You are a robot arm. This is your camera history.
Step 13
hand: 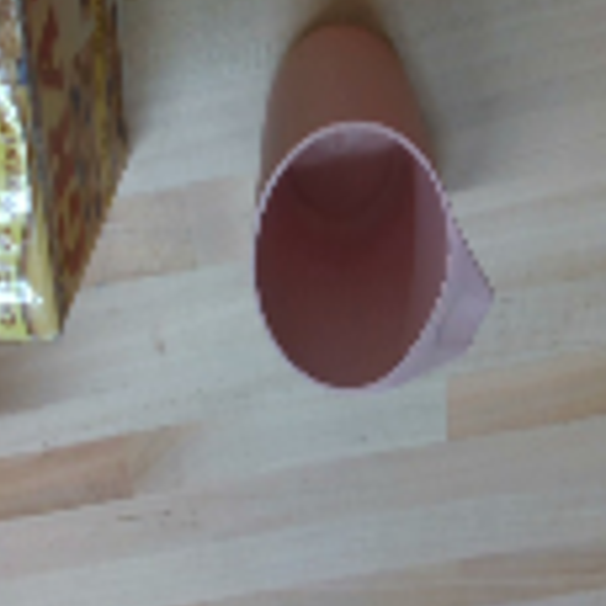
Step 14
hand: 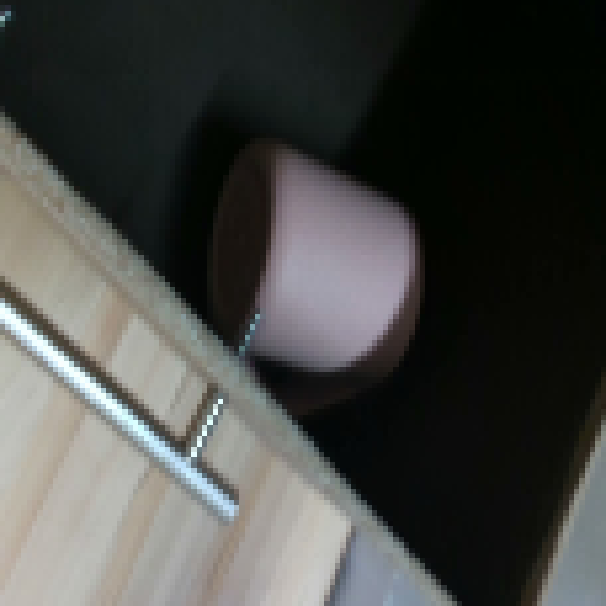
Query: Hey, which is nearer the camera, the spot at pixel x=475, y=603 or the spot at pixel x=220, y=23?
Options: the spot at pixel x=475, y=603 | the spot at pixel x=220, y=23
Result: the spot at pixel x=475, y=603
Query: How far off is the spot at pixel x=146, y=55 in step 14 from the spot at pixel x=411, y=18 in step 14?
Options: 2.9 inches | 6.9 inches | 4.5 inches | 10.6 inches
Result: 6.9 inches
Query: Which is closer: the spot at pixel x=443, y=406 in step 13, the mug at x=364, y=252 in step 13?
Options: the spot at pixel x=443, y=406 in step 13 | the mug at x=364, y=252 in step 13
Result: the mug at x=364, y=252 in step 13
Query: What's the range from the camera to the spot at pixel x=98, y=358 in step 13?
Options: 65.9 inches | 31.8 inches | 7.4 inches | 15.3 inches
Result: 15.3 inches
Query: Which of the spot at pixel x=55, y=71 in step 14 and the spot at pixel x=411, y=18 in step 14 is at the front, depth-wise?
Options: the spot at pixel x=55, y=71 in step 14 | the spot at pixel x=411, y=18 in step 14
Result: the spot at pixel x=55, y=71 in step 14
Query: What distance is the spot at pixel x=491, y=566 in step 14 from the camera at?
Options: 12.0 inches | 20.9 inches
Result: 12.0 inches
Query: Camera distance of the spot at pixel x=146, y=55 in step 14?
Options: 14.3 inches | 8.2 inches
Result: 14.3 inches
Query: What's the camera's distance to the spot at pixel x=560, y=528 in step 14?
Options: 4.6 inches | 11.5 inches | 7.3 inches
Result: 11.5 inches
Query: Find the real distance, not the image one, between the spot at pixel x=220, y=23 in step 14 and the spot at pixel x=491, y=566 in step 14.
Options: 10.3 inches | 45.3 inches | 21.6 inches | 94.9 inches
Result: 10.3 inches
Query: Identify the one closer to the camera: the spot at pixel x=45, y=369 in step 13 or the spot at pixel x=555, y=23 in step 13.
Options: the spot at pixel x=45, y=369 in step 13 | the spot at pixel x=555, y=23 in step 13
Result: the spot at pixel x=555, y=23 in step 13
